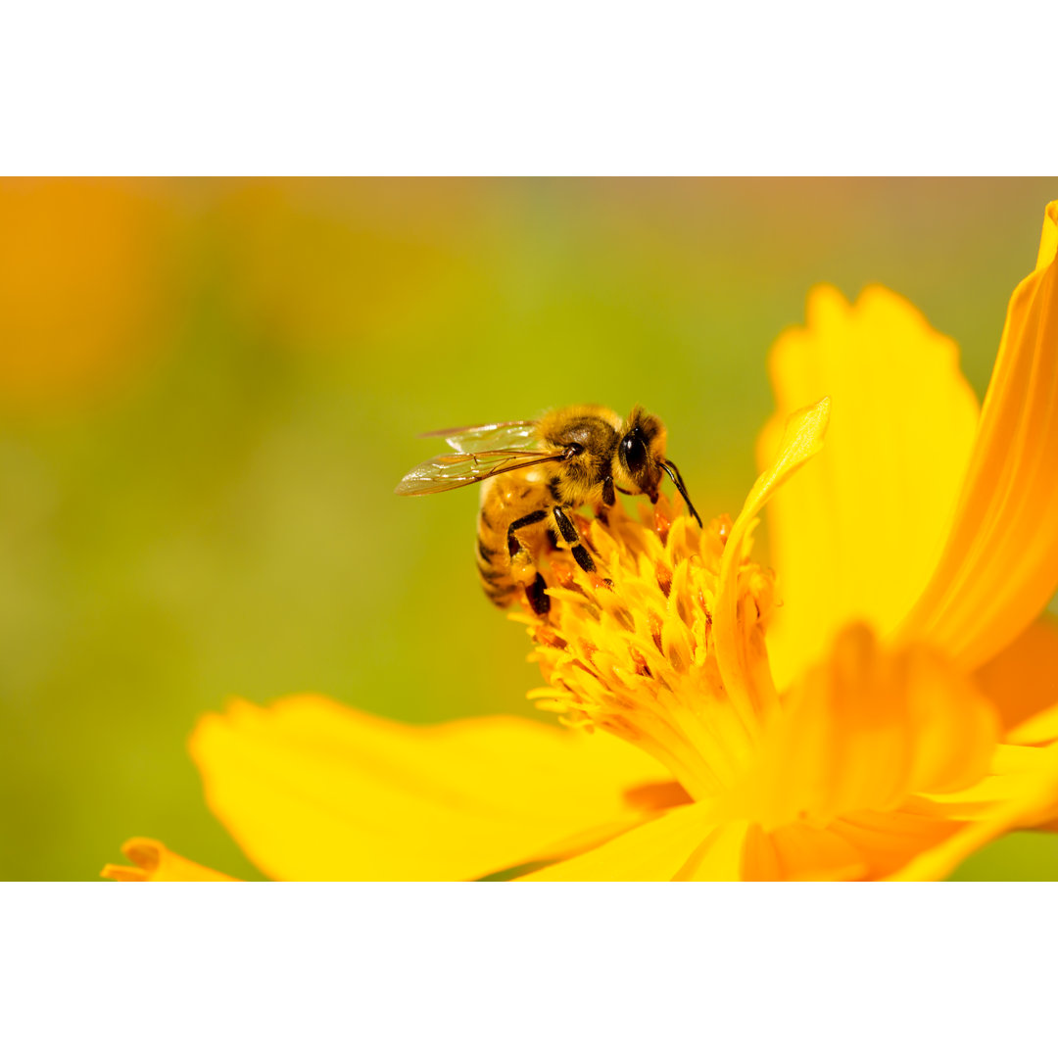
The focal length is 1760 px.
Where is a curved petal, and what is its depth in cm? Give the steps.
Pixel: (410, 790)
Edge pixels: (203, 781), (648, 797)
Apparent size = √((648 - 203)² + (797 - 781)²) = 445 px
Physical size ≈ 2.4 cm
Depth = focal length · physical size / apparent size = 1760 · 2.4 / 445 = 9.5 cm
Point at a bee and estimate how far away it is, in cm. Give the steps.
Pixel: (544, 485)
Edge pixels: (402, 495), (664, 438)
Apparent size = √((664 - 402)² + (495 - 438)²) = 268 px
Physical size ≈ 1.3 cm
Depth = focal length · physical size / apparent size = 1760 · 1.3 / 268 = 8.5 cm
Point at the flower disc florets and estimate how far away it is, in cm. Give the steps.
Pixel: (651, 642)
Edge pixels: (616, 507), (692, 795)
Apparent size = √((692 - 616)² + (795 - 507)²) = 298 px
Physical size ≈ 1.3 cm
Depth = focal length · physical size / apparent size = 1760 · 1.3 / 298 = 7.7 cm
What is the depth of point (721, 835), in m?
0.08
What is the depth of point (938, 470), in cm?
8.7
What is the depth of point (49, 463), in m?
0.10
